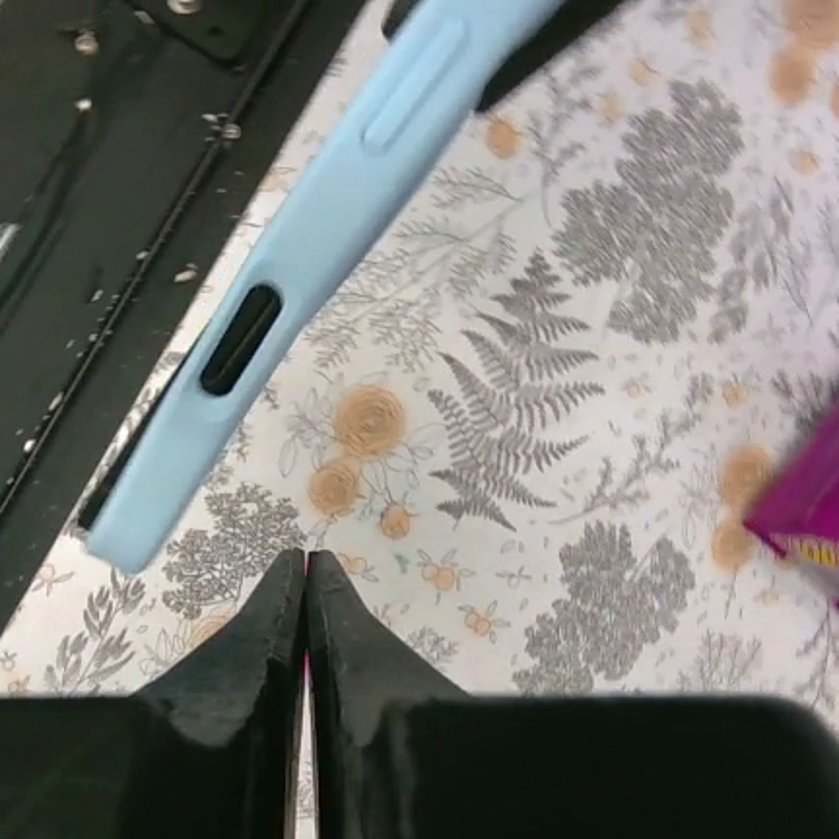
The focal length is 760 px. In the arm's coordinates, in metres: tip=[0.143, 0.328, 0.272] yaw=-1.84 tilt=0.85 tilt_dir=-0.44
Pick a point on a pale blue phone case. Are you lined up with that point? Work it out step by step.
Pale blue phone case: pixel (451, 43)
Where the gripper would land if it went straight down: (301, 573)
Gap right in the image ≈ 0.009 m
Gap up in the image ≈ 0.074 m
Image right, in the arm's axes = (cos(yaw), sin(yaw)) = (cos(-1.84), sin(-1.84)) = (-0.266, -0.964)
Image up, in the arm's axes = (-sin(yaw), cos(yaw)) = (0.964, -0.266)
Move = gap right · image right + gap up · image up = 0.009 · (-0.266, -0.964) + 0.074 · (0.964, -0.266) = (0.069, -0.028) m
Goal = tip + move = (0.143, 0.328) + (0.069, -0.028) = (0.212, 0.300) m
Distance to move = √(0.069² + (-0.028)²) = 0.074 m
Lined up (within 0.02 m)? 0.074 ≥ 0.02, so no
